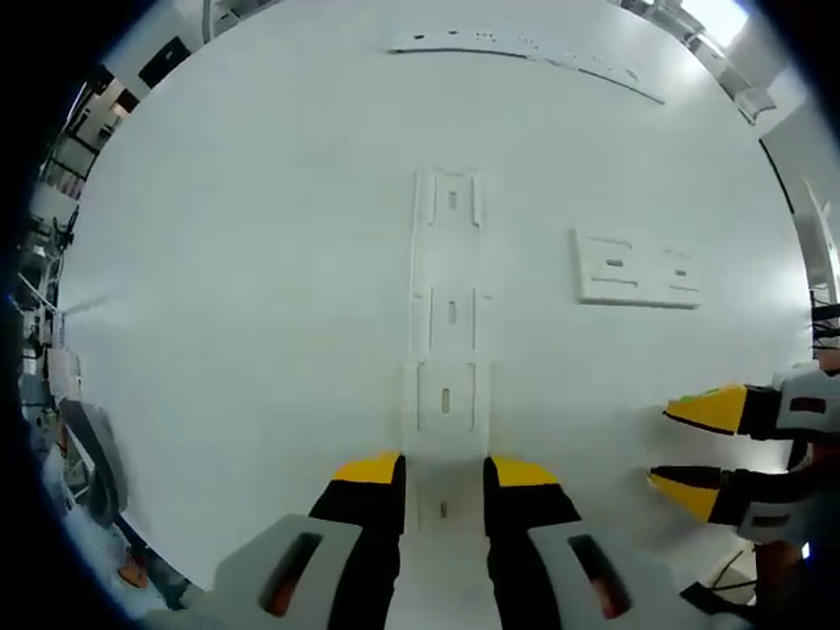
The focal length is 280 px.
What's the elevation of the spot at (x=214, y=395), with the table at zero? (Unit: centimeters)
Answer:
0.0 cm
